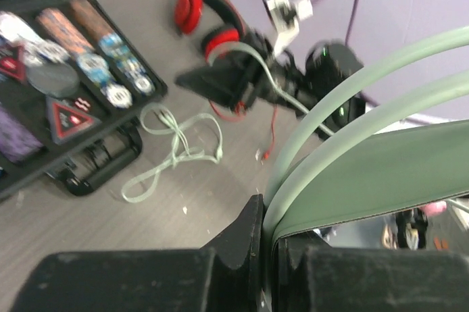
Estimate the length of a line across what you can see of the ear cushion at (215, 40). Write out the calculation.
Real span ~ 8.9 cm
Opposite edges: (202, 48), (236, 29)
Apparent span = sqrt((236 - 202)**2 + (48 - 29)**2) = 39 px
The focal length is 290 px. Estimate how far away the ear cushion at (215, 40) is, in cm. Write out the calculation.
Distance from the camera = focal length * real span / apparent span = 290 * 8.9 / 39 = 66.2 cm
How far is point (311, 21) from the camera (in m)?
0.773
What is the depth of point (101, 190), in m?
0.471
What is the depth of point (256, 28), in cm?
84.5
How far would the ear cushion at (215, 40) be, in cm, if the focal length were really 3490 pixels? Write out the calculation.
Distance from the camera = focal length * real span / apparent span = 3490 * 8.9 / 39 = 796.4 cm
